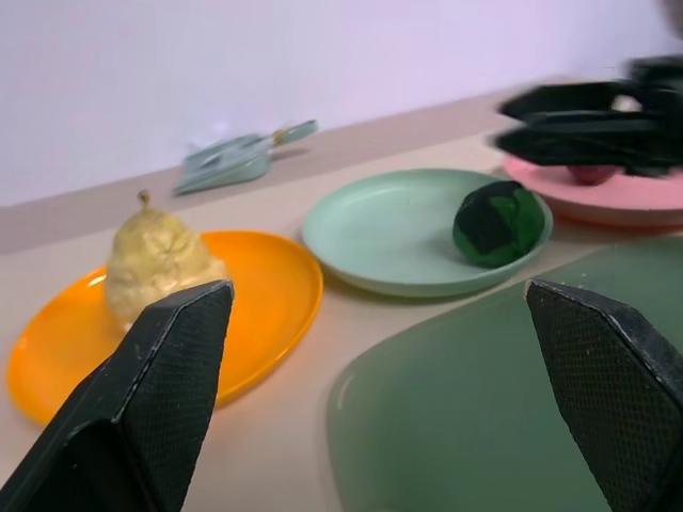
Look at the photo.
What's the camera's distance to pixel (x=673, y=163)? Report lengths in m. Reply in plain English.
Pixel (x=673, y=163) sits 0.227 m from the camera.
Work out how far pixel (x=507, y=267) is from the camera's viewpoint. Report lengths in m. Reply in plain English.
The camera sees pixel (x=507, y=267) at a depth of 0.267 m.
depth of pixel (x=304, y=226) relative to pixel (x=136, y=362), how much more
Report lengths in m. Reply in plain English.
Pixel (x=304, y=226) is more remote from the camera than pixel (x=136, y=362) by 0.290 m.
